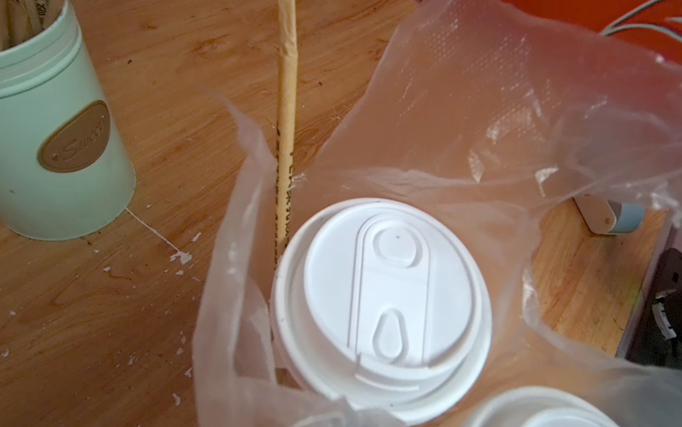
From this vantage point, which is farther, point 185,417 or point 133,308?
point 133,308

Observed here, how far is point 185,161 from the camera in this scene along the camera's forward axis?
0.373 meters

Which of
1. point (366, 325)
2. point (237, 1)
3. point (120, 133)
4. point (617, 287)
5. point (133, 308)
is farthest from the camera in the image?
point (237, 1)

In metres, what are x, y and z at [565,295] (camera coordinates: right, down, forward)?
(0.234, 0.080, 0.380)

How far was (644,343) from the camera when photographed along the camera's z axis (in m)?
0.367

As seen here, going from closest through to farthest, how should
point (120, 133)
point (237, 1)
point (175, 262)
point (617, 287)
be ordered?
point (175, 262)
point (120, 133)
point (617, 287)
point (237, 1)

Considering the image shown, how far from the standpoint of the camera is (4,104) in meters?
0.213

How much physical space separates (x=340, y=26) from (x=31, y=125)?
0.430 m

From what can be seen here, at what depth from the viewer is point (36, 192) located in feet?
0.866

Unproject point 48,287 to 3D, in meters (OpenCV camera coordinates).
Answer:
(-0.223, 0.053, 0.285)

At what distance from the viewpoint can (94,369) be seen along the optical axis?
0.861 feet

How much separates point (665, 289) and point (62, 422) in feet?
1.891

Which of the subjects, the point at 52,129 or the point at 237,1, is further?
the point at 237,1

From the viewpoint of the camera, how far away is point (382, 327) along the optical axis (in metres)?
0.107

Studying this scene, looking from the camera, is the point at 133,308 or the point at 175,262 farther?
the point at 175,262

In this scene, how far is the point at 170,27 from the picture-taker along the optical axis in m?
0.477

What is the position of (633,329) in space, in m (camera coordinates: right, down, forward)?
(0.304, 0.113, 0.375)

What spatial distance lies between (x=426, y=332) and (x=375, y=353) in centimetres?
1.8

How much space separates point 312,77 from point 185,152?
18.9 cm

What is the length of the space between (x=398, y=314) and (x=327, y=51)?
0.472 meters

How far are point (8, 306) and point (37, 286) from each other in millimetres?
20

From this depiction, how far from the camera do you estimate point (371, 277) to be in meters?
0.115

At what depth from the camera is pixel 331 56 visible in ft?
1.689
